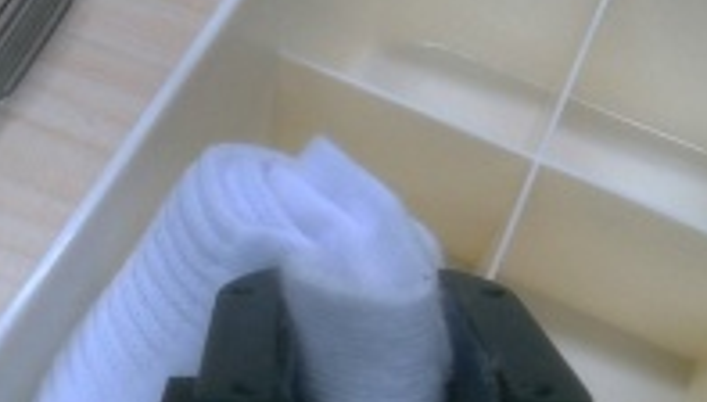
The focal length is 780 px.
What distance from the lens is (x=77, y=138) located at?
0.207 meters

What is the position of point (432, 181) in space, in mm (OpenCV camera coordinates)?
(18, -4, 184)

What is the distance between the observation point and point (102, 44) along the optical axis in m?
0.223

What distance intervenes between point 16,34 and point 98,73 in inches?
1.05

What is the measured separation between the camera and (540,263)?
19.3 cm

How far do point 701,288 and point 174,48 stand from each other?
150 millimetres

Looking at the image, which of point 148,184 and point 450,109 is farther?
point 450,109

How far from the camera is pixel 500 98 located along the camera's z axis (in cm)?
23.1

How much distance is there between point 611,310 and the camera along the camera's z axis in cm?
19.4

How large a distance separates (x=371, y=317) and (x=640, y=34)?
15.2 centimetres

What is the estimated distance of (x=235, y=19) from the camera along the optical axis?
15.1 centimetres

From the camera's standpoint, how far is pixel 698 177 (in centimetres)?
22.5

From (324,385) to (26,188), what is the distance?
13.9 centimetres

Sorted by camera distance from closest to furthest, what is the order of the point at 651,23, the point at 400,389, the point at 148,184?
the point at 400,389 < the point at 148,184 < the point at 651,23

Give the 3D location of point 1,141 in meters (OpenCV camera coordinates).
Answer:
(-0.094, -0.016, 0.204)

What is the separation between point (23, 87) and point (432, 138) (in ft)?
0.379

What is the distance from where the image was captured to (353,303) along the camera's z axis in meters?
0.090

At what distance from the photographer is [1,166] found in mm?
200

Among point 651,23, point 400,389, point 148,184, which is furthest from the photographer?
point 651,23

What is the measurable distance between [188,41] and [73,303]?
0.134 meters

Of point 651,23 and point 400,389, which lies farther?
point 651,23

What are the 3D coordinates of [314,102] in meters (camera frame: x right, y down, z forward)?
(-0.009, -0.022, 0.181)

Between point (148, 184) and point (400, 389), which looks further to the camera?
point (148, 184)
